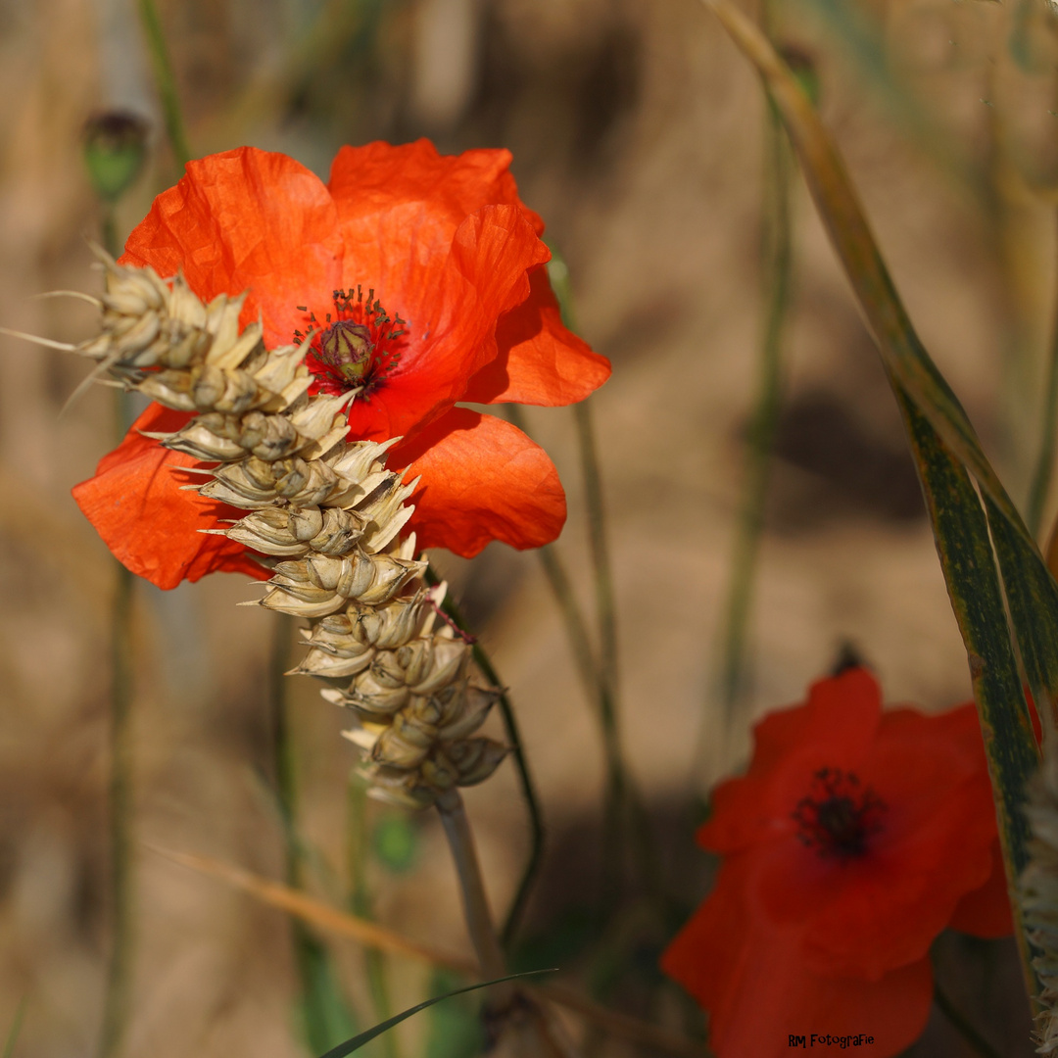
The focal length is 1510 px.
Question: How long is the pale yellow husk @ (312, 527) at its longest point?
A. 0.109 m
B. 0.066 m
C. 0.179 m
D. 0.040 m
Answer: B. 0.066 m

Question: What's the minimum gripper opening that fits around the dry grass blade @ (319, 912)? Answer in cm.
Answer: 0.3 cm

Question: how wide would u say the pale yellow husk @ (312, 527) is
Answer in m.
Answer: 0.017 m

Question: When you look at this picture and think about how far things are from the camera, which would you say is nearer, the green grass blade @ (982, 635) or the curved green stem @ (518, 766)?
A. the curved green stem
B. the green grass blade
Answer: B. the green grass blade

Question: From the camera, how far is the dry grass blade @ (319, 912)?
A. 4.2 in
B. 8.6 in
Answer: B. 8.6 in

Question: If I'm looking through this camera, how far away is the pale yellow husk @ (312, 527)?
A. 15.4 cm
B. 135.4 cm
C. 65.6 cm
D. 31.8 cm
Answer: A. 15.4 cm

